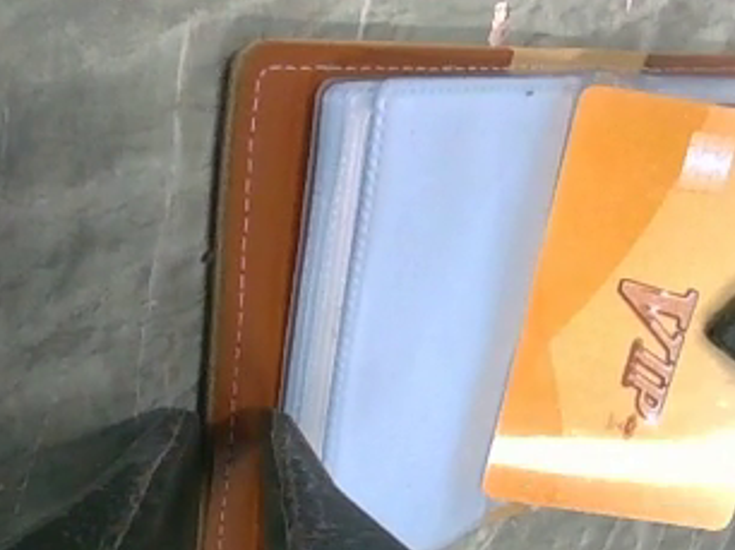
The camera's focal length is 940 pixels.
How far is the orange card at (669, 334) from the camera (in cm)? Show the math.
Actual size ≈ 8.4 cm
Opposite edges: (624, 514), (727, 109)
Size in the image = √((727 − 624)² + (514 − 109)²) = 418 px
Depth = focal length × actual size / size in the image = 940 × 8.4 / 418 = 18.9 cm
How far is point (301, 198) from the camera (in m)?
0.14
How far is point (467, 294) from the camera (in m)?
0.17
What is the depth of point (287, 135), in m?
0.14
